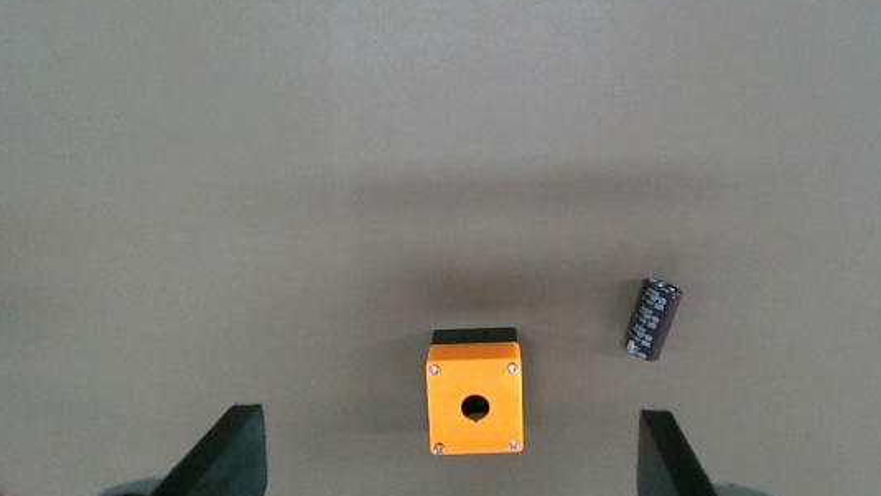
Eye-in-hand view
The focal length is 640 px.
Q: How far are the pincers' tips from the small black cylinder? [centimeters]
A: approximately 37.5 cm
